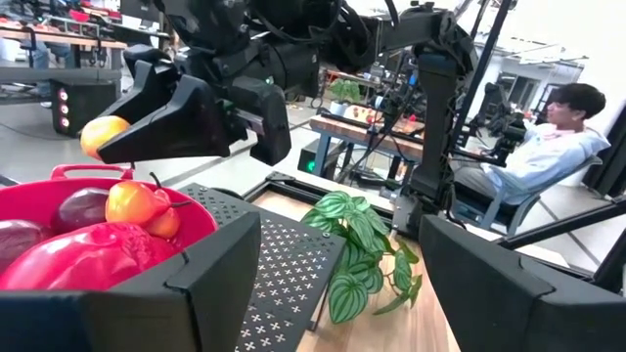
[request] How far to the left or right of where the gripper is pointing is the red oblong fruit at (89, 258)?
[reply] 4.5 inches left
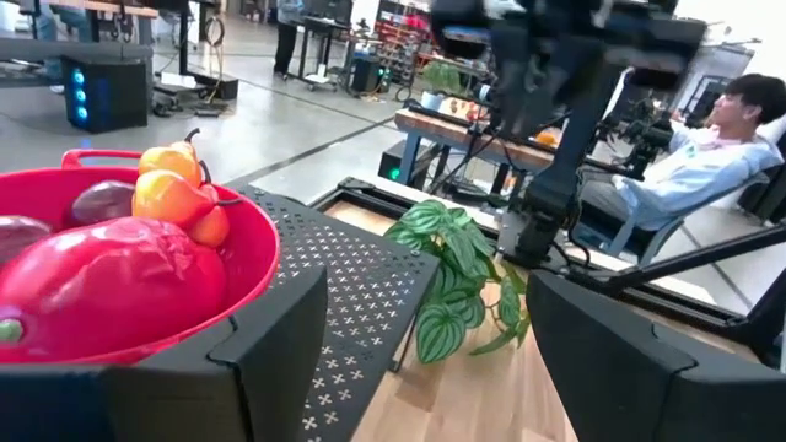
[request] How far to the left or right of where the gripper is pointing is the red oblong fruit at (111, 276)?
[reply] 4.3 inches left
